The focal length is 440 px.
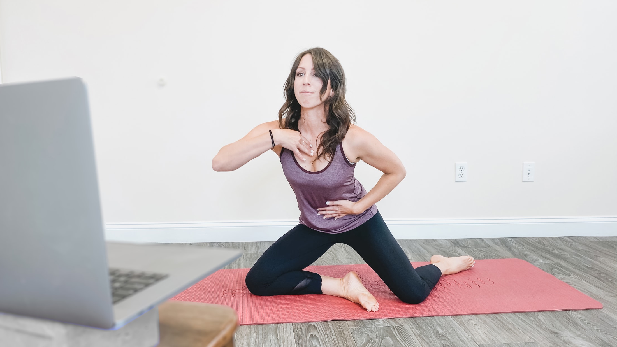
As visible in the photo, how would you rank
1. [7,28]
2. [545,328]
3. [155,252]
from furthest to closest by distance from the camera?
[7,28] > [545,328] > [155,252]

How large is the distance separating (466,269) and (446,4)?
1.51 metres

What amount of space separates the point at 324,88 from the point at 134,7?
1.47m

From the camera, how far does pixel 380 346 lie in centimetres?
138

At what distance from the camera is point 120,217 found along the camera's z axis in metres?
2.63

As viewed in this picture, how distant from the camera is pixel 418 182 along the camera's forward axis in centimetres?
268

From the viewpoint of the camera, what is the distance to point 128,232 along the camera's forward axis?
2.62m

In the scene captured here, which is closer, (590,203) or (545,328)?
(545,328)

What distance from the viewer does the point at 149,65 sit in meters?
2.52

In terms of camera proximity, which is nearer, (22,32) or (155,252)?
(155,252)

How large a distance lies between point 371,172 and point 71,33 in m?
1.90

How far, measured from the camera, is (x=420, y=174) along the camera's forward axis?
267 centimetres

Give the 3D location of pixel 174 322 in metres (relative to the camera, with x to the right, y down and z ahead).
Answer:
(-0.16, 0.18, 0.53)

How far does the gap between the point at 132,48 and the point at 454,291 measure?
6.98ft

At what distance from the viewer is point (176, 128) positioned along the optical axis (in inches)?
101

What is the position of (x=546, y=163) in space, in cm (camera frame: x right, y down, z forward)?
(146, -6, 270)

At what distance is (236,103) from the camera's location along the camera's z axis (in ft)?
8.39

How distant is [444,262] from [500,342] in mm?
681

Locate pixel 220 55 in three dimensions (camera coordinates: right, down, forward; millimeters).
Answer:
(-510, -684, 2533)

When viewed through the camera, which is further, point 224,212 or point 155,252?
point 224,212

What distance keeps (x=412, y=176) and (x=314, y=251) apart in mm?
1126

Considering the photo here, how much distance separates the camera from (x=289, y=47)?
2.54 metres

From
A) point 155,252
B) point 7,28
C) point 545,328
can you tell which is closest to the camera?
point 155,252
